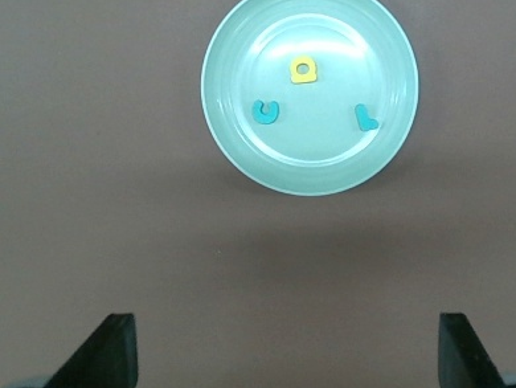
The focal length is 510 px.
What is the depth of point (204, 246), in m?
0.507
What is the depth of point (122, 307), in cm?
51.4
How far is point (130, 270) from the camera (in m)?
0.511
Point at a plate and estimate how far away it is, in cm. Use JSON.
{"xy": [310, 81], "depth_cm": 48.4}
